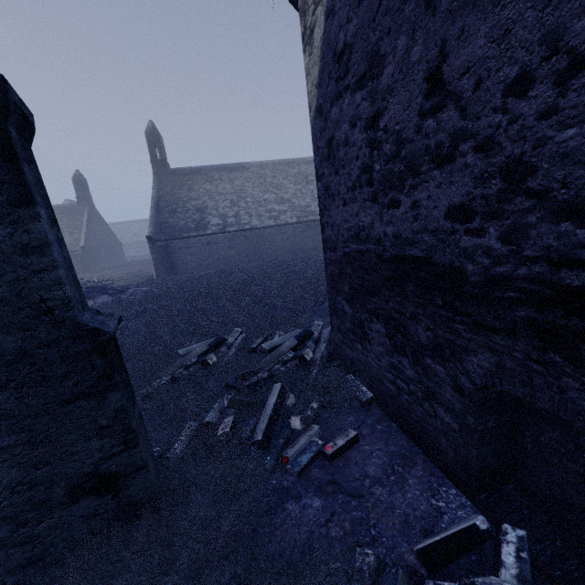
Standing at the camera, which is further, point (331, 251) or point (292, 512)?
point (331, 251)

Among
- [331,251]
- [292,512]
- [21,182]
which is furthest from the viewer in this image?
[331,251]

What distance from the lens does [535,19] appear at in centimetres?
158

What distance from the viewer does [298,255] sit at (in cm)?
2511

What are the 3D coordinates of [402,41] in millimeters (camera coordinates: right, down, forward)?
(962, -2191, 2555)

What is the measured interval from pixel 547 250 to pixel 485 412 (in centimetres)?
157

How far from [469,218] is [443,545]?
2.63m

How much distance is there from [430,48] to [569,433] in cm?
316

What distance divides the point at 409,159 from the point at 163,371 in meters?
5.51

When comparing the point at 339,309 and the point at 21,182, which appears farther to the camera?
the point at 339,309

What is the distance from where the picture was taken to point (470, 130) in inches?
81.9

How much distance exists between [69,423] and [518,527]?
12.8 ft

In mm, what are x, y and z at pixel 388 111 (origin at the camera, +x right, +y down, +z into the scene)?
(959, -1804, 2908)

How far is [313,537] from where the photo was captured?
2.77 metres

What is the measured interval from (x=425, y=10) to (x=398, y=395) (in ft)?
12.8

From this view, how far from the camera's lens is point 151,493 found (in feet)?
9.30

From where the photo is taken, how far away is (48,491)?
7.91 feet

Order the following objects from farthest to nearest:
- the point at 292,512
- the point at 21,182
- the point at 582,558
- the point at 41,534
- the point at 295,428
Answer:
the point at 295,428
the point at 292,512
the point at 41,534
the point at 582,558
the point at 21,182

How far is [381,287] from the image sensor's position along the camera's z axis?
369 cm

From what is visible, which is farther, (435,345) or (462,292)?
(435,345)

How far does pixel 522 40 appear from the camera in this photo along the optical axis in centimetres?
166

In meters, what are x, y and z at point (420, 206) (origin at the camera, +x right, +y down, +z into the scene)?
(1.19, -0.81, 2.73)

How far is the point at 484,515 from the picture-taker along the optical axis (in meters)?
2.75
